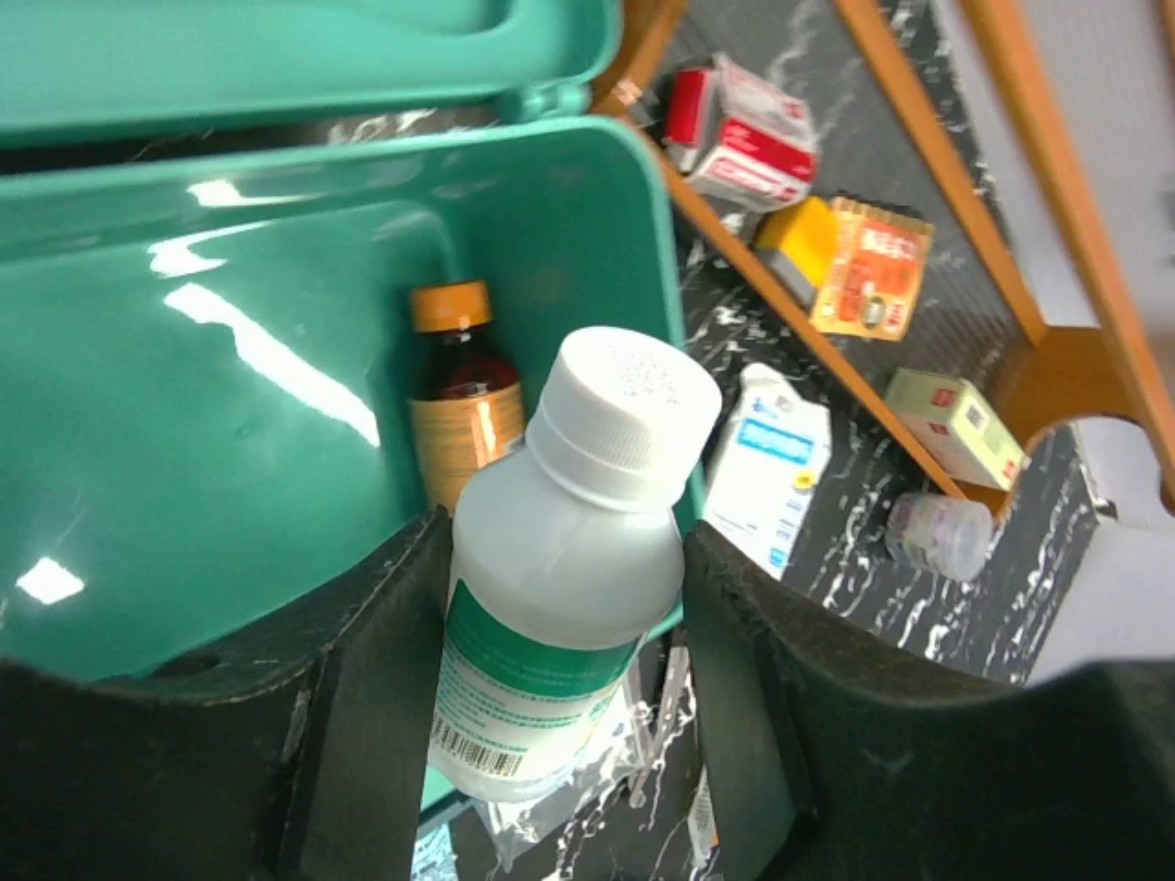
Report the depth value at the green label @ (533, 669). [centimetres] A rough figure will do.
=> The green label @ (533, 669) appears at a camera distance of 12 centimetres.
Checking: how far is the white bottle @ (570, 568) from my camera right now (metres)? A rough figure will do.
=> In this image, the depth of the white bottle @ (570, 568) is roughly 0.12 metres.
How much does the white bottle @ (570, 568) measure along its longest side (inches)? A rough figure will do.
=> Based on the photo, the length of the white bottle @ (570, 568) is estimated at 4 inches.
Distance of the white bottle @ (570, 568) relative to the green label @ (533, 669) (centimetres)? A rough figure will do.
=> The distance from the green label @ (533, 669) to the white bottle @ (570, 568) is 2 centimetres.
